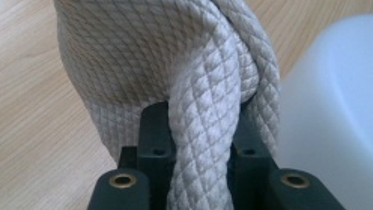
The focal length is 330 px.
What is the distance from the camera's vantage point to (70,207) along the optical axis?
0.161m

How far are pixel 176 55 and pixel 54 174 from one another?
11.7 centimetres

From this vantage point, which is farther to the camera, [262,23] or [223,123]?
[262,23]

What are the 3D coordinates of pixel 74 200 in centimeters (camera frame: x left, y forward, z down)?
(5.8, 16.4, 5.0)

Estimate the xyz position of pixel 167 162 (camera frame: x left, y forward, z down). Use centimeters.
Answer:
(0.4, 7.3, 1.3)

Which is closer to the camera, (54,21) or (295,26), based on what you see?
(54,21)

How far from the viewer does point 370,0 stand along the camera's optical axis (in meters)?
0.397

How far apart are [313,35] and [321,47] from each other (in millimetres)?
241

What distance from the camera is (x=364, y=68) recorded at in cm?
9.4

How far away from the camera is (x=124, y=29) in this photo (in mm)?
86

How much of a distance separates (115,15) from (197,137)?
0.038 metres

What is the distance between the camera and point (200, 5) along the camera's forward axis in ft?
0.266

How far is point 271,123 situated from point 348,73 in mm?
23

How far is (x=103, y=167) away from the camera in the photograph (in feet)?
0.587

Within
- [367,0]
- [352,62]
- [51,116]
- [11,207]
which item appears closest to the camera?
[352,62]

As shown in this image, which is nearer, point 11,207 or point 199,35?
point 199,35

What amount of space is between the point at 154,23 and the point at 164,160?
1.40 inches

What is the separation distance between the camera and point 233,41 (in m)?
0.084

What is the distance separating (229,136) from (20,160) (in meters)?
0.136

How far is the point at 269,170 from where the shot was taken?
2.88 inches

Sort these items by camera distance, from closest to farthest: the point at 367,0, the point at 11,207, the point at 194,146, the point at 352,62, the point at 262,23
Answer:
1. the point at 194,146
2. the point at 352,62
3. the point at 11,207
4. the point at 262,23
5. the point at 367,0

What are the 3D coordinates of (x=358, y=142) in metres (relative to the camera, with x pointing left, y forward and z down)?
(-0.040, 0.079, 0.009)

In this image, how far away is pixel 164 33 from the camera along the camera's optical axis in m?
0.085
